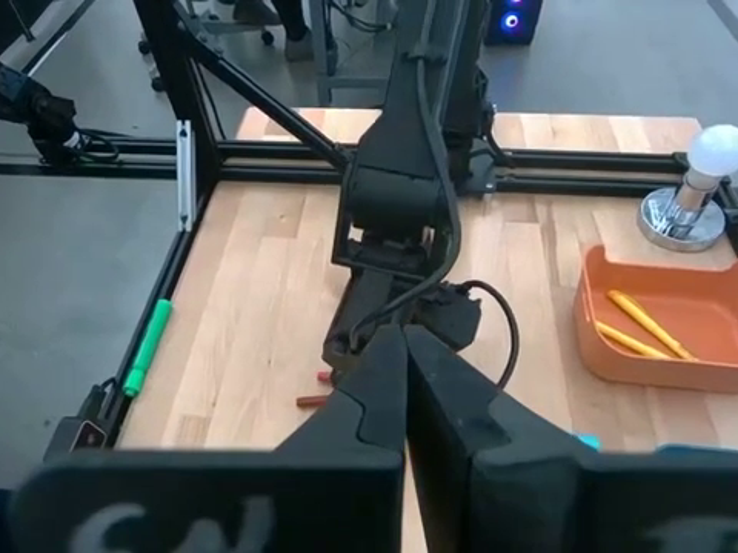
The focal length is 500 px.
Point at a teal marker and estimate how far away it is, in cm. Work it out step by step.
Location: (163, 306)
Edge pixels: (129, 395), (167, 299)
Size in pixels = sqrt((167 - 129)**2 + (395 - 299)**2) = 103 px
Real size ~ 12.1 cm
Distance from the camera = focal length * real size / size in pixels = 500 * 12.1 / 103 = 58.7 cm
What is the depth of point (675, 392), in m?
0.515
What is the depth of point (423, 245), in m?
0.365
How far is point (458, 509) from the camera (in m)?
0.064
